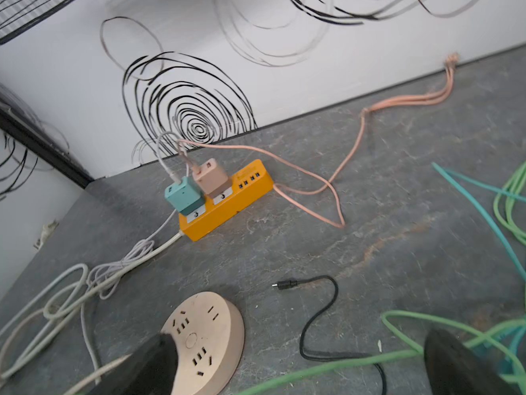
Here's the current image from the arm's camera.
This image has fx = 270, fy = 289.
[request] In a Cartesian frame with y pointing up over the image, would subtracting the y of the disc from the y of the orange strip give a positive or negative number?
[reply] positive
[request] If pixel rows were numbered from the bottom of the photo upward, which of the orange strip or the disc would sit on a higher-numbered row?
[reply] the orange strip
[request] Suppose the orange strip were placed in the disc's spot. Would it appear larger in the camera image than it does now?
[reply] yes
